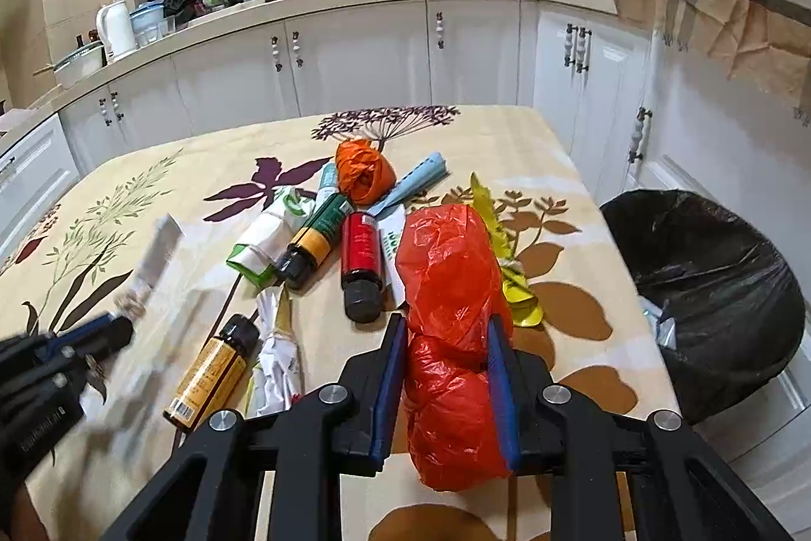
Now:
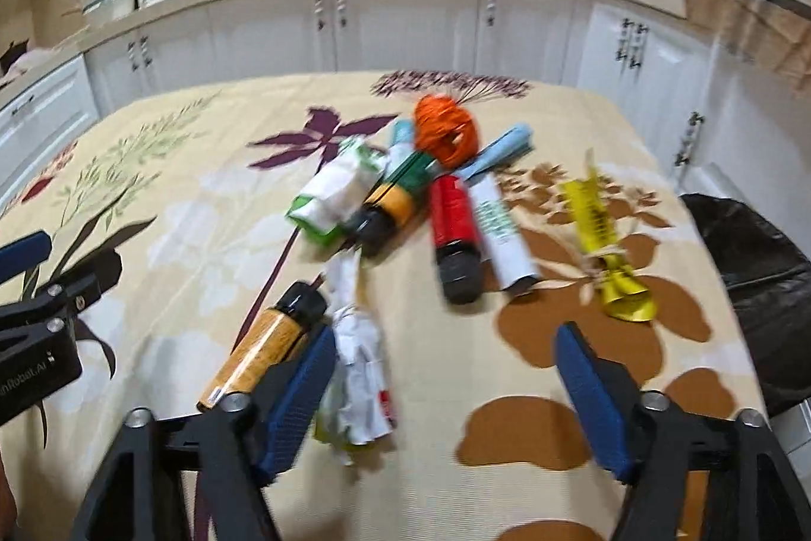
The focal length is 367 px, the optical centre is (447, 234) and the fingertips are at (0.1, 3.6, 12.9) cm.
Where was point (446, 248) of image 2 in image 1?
[349, 277]
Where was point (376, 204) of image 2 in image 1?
[297, 246]
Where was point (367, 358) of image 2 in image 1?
[282, 370]
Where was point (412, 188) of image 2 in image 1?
[324, 229]
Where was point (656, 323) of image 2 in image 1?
[547, 326]
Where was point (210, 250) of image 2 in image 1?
[176, 295]
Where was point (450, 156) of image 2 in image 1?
[366, 194]
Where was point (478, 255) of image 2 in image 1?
[378, 281]
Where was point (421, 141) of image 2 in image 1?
[341, 183]
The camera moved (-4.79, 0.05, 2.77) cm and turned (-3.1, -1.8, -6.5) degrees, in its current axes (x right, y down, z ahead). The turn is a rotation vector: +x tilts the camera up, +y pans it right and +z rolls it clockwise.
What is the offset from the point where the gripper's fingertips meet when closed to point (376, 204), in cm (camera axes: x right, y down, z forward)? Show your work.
Same point in image 1: (297, 246)
Lens distortion: too large to triangulate
Depth: about 18.4 cm
Right of the camera = (x - centre x) * depth / focal length = (376 - 447) * 18.4 / 367 = -3.6 cm
Down from the camera = (y - centre y) * depth / focal length = (204 - 234) * 18.4 / 367 = -1.5 cm
From the fingertips = (right, down, depth) - fingertips = (-3.6, -1.5, 18.4) - (0.1, 3.6, 12.9) = (-3.7, -5.1, 5.5) cm
Between the fingers? no
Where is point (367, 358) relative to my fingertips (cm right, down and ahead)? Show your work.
Same point in image 1: (282, 370)
Lens distortion: too large to triangulate
Depth: about 12.4 cm
Right of the camera: about -2.9 cm
Down from the camera: about 4.4 cm
From the fingertips = (right, down, depth) - fingertips = (-2.9, 4.4, 12.4) - (0.1, 3.6, 12.9) = (-3.0, 0.8, -0.5) cm
Between the fingers? maybe
